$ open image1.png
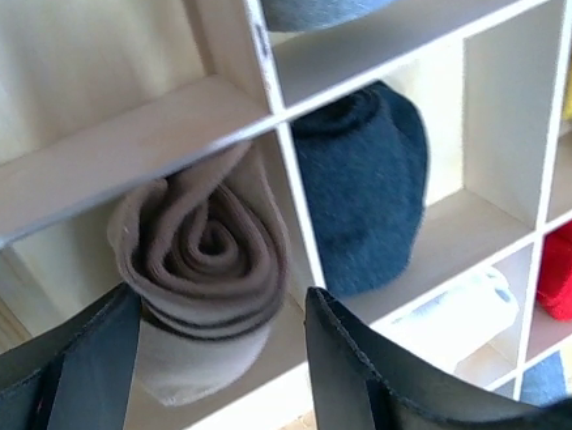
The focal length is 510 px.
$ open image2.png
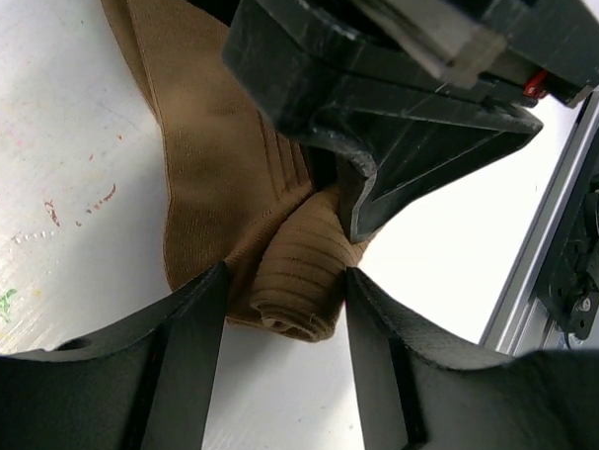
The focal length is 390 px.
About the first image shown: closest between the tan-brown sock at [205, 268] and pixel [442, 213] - the tan-brown sock at [205, 268]
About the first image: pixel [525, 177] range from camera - 9.0 inches
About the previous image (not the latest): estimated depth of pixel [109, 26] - 6.1 inches
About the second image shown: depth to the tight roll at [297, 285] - 5.4 inches
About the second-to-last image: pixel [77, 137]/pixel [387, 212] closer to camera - pixel [77, 137]
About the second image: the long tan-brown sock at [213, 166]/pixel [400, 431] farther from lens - the long tan-brown sock at [213, 166]
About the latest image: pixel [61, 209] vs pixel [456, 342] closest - pixel [456, 342]
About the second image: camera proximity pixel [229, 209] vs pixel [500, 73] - pixel [500, 73]
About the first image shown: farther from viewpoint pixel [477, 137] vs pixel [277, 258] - pixel [477, 137]
